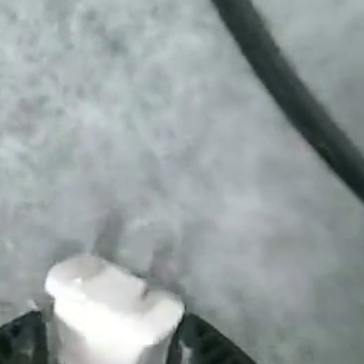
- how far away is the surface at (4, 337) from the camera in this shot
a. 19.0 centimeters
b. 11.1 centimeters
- b
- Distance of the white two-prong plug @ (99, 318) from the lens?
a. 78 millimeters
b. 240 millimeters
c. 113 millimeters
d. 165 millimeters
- c
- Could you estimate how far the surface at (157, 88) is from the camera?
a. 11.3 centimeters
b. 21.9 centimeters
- a
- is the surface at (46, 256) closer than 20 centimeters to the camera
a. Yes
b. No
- a
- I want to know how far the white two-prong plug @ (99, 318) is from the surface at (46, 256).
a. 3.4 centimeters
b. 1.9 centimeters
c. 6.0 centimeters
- b
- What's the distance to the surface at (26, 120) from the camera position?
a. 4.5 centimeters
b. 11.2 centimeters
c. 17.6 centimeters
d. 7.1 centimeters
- b
